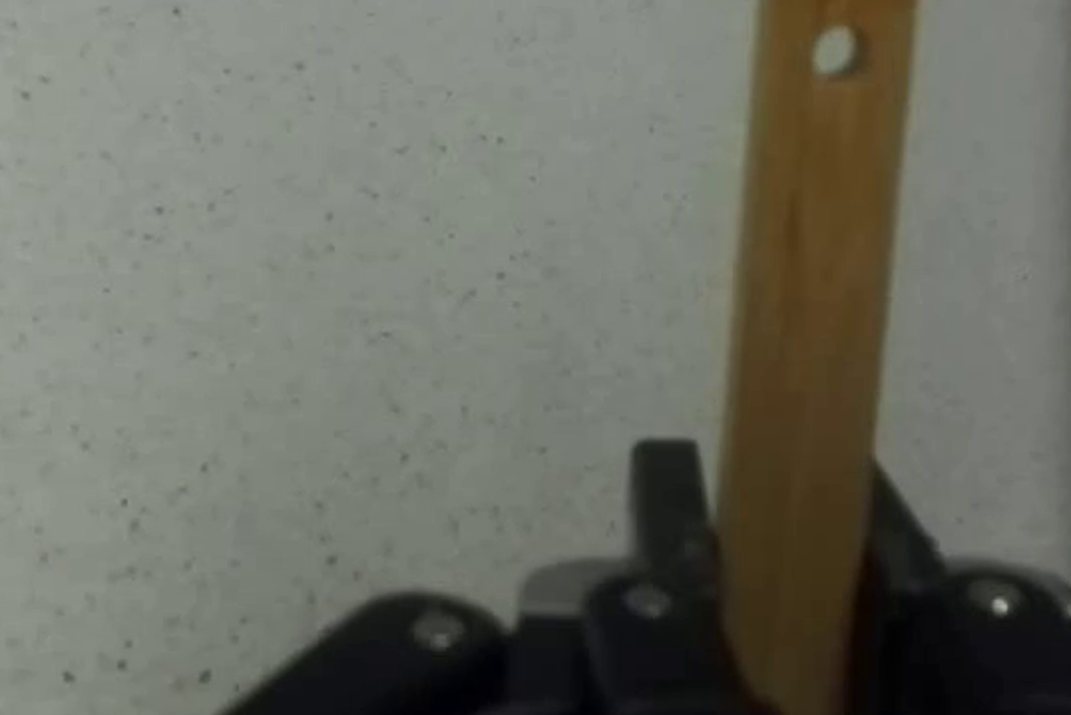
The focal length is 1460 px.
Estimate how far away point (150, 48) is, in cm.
34.1
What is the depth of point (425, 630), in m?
0.12
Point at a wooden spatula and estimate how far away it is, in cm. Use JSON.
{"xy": [827, 228], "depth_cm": 13.0}
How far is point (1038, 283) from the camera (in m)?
0.51
